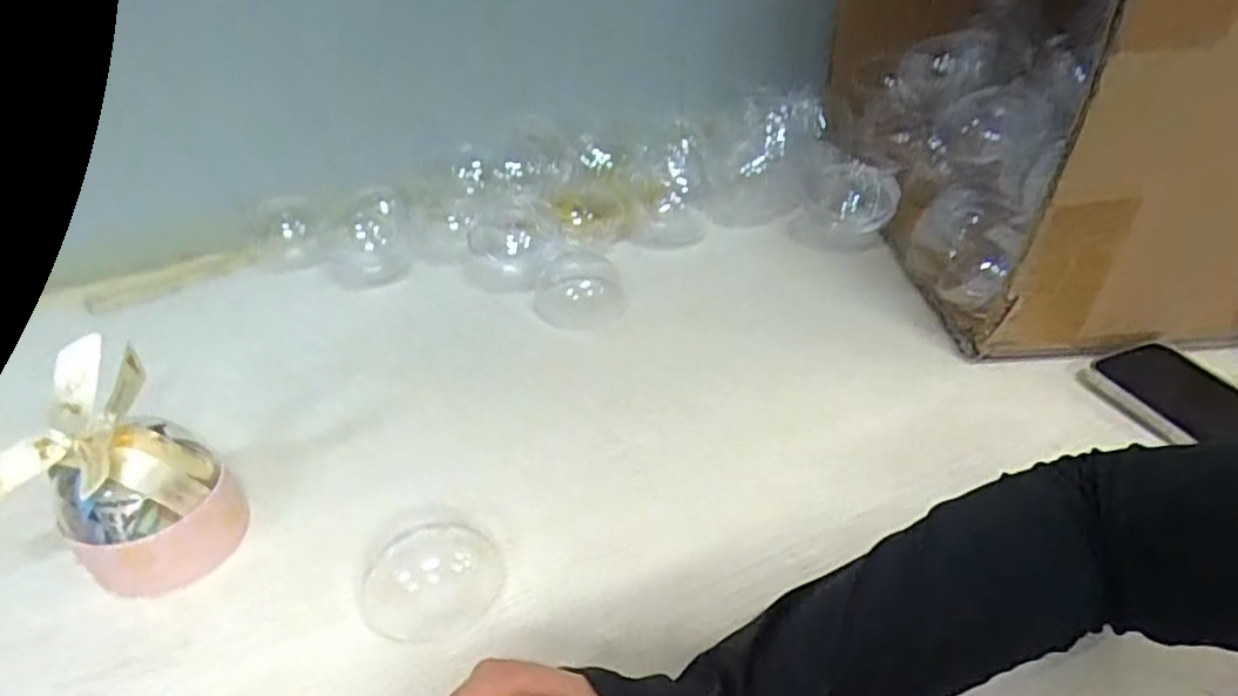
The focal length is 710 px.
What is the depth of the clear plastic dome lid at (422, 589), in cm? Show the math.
Edges: (360, 584), (503, 584)
Real span ≈ 7.8 cm
Span in the image = 503 − 360 = 143 px
Depth = focal length × real span / span in the image = 710 × 7.8 / 143 = 38.7 cm
